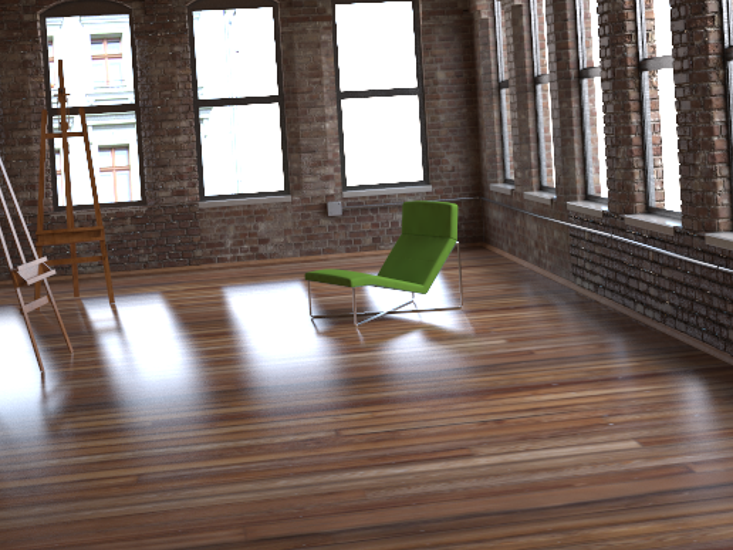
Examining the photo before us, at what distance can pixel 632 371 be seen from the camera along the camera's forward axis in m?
6.85

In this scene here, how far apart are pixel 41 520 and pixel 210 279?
725cm

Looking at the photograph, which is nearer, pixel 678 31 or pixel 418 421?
pixel 418 421

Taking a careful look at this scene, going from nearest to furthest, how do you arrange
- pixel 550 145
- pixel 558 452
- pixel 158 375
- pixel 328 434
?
pixel 558 452, pixel 328 434, pixel 158 375, pixel 550 145

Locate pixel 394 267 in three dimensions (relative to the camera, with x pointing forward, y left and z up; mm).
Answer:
(9591, -213, 58)

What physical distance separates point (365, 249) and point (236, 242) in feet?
4.43

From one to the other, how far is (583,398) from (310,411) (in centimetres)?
137

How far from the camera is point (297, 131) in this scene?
13.1 metres

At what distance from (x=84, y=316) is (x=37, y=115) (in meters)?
3.30

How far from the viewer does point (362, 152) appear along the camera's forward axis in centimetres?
1338

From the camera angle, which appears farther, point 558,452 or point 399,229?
point 399,229

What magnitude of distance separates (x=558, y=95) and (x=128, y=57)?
5.10 meters

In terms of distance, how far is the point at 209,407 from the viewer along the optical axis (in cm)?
677

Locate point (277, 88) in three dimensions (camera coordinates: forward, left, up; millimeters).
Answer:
(13221, 935, 1961)

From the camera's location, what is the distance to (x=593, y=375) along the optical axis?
6815 mm

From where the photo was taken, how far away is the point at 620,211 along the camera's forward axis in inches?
340

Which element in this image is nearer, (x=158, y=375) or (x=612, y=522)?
(x=612, y=522)

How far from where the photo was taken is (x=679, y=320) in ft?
25.1

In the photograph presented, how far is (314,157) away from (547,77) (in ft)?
10.5

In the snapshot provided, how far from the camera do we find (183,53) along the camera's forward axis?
1295cm

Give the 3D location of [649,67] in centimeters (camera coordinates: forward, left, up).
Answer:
(818, -188, 137)

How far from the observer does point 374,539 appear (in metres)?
4.52

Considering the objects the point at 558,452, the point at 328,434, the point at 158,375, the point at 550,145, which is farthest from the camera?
the point at 550,145
